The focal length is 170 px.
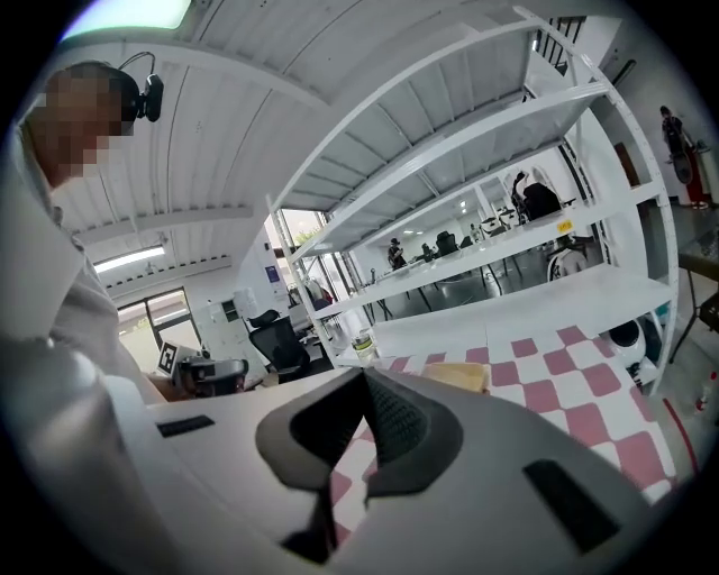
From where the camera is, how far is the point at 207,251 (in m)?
2.70

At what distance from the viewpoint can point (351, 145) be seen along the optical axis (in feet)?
2.71

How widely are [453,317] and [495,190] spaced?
548.2cm

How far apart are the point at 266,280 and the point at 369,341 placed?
167.93 inches

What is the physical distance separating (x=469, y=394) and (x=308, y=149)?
98.31 inches

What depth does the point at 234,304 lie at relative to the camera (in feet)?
9.83

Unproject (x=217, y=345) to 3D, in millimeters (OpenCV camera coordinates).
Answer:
(-2721, 1107, 2521)

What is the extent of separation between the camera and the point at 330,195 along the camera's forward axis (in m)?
1.32

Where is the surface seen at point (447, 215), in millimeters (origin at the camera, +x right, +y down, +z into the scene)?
(2788, -2344, 5008)

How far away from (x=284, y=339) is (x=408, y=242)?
5.17 metres

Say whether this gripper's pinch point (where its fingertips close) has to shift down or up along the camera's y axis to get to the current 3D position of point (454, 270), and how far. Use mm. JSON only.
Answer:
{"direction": "up", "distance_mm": 112}

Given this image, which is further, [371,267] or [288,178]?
[371,267]

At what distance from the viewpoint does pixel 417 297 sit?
11.324ft

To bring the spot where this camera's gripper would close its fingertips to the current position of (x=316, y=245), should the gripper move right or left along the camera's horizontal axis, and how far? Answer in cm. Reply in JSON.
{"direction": "left", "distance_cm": 26.8}

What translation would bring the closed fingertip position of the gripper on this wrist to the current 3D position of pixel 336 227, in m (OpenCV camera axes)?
(-0.126, -0.353, 0.727)

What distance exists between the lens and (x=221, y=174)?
1431 millimetres

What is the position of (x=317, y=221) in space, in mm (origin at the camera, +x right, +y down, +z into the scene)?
(-1559, -2226, 5542)

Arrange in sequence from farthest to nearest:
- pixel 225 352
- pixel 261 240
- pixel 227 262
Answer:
pixel 261 240 → pixel 227 262 → pixel 225 352

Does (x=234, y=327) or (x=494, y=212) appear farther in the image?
(x=494, y=212)

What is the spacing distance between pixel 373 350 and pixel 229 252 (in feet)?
13.78

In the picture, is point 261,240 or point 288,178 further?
point 261,240

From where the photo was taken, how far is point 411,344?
92.6 centimetres

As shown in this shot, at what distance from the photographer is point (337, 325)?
14.102 feet

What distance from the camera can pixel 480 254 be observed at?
1.684 ft

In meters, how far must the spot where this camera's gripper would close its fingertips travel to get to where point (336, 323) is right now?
4.41

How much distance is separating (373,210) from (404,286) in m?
0.49

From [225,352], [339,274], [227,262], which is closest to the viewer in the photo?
[225,352]
